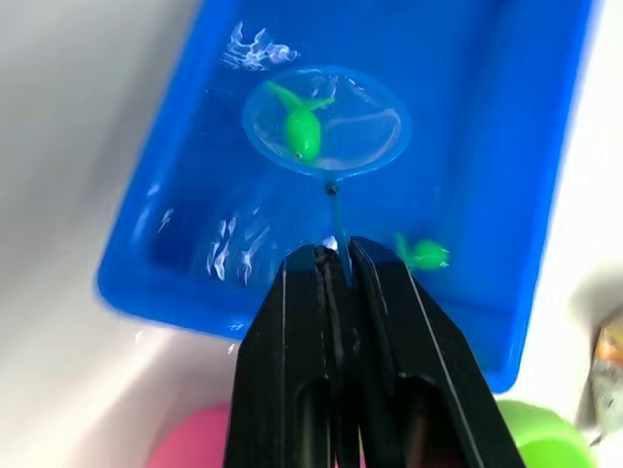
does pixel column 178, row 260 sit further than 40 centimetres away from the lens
no
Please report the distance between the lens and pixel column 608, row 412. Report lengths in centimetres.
around 33.6 centimetres
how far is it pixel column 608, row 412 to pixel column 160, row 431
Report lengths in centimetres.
around 36.6 centimetres
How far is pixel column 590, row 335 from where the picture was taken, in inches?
around 13.1 inches
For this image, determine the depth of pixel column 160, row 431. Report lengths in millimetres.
around 206 millimetres
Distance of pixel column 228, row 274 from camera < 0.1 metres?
no
